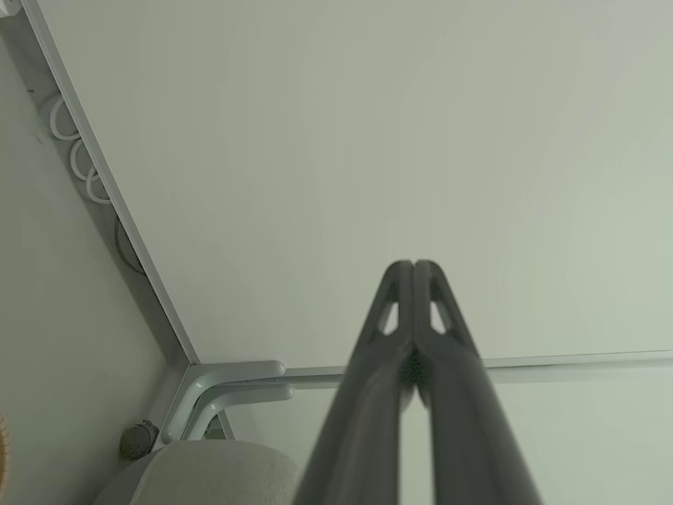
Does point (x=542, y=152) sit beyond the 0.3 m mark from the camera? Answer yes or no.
Yes
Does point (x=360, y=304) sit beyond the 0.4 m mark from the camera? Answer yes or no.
Yes
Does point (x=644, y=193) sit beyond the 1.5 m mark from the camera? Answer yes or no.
No
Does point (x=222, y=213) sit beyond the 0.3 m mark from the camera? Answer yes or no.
Yes
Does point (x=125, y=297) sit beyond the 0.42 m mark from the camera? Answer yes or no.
Yes
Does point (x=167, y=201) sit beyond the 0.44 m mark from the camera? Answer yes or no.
Yes
